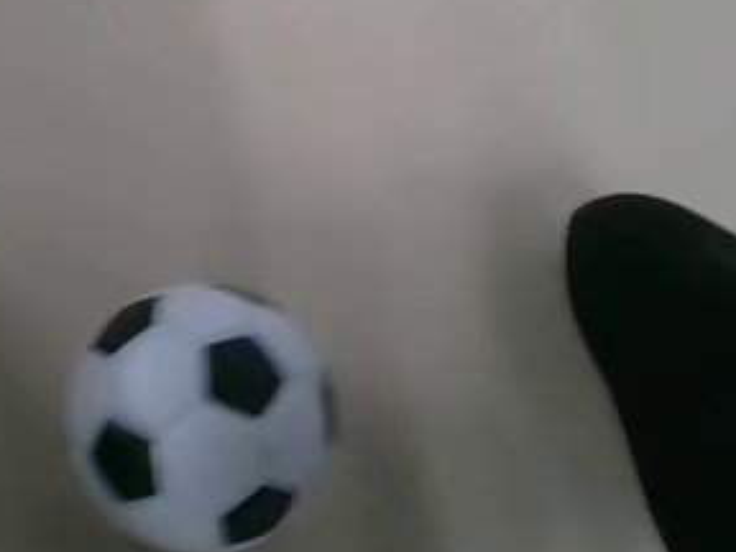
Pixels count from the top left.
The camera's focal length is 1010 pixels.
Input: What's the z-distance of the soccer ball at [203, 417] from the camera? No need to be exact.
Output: 8 cm
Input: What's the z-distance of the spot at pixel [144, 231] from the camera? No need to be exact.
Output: 10 cm
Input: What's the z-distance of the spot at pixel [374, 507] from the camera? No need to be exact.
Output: 10 cm
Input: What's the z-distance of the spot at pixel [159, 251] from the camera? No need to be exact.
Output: 10 cm
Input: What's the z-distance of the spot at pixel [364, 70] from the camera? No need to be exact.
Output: 12 cm
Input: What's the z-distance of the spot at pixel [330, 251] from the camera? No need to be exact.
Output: 11 cm
